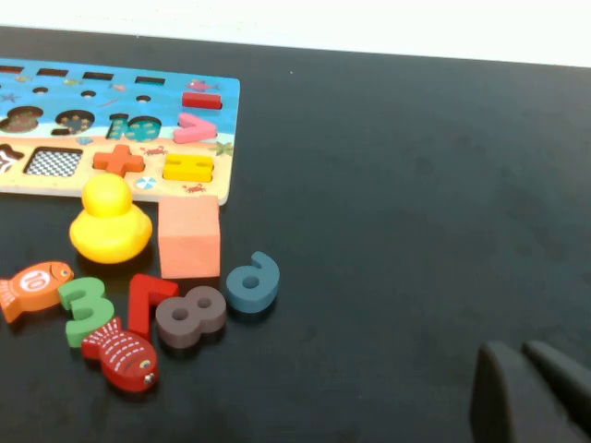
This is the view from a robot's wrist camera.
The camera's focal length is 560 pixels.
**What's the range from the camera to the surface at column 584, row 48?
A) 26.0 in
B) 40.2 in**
A

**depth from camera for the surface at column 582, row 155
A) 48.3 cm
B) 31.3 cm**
A

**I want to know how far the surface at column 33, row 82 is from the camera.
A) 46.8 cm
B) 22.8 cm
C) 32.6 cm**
A

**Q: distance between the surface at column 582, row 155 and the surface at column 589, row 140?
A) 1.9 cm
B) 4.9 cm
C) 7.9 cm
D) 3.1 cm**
D

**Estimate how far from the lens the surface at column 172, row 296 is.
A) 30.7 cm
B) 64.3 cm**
A

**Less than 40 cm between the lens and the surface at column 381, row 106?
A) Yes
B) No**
B

